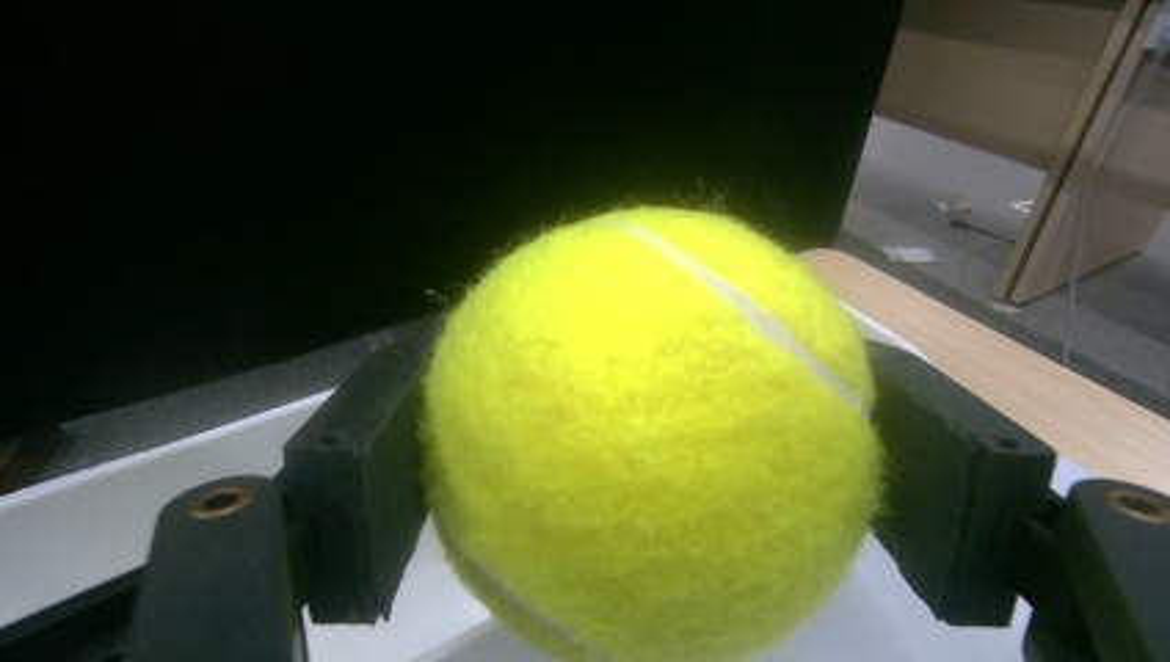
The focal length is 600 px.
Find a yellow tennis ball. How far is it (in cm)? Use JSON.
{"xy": [649, 426], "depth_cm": 6.7}
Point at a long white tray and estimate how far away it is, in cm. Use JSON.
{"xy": [86, 514], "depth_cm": 16.2}
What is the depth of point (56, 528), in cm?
16.0
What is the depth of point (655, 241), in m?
0.076
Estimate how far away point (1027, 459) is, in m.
0.066
